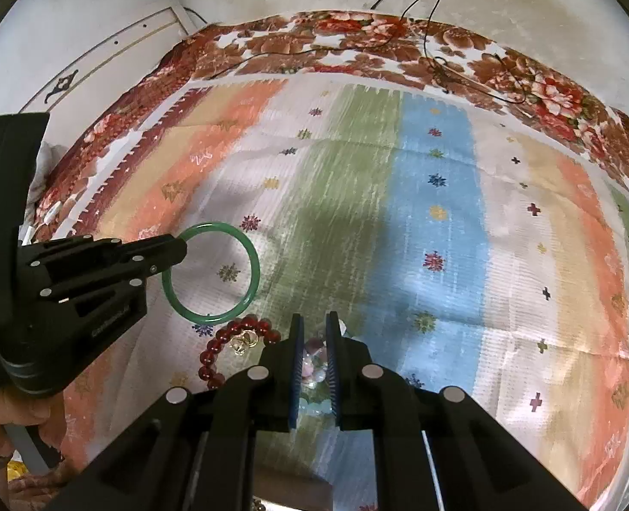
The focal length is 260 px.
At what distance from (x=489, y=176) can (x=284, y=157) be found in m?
0.278

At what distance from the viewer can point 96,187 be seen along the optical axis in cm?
35.5

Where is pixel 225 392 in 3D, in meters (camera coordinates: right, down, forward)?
(-0.027, 0.041, 0.068)

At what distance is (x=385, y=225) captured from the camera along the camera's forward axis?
10.21 inches

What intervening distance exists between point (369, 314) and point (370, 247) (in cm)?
6.6

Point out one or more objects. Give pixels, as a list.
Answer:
- red bead bracelet [213, 350]

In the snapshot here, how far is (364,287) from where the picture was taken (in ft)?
0.757

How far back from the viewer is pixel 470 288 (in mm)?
217

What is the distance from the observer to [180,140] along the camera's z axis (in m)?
0.378

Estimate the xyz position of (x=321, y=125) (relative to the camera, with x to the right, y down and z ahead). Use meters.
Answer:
(0.010, -0.191, 0.355)

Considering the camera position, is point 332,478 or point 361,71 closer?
point 332,478

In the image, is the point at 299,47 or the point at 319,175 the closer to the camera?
the point at 319,175

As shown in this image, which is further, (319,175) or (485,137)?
(485,137)

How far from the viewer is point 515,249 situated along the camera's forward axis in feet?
0.751

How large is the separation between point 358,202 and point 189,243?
0.628 ft

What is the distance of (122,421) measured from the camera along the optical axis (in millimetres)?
169

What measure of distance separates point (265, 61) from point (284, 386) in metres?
0.691

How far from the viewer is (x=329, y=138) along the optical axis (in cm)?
33.8
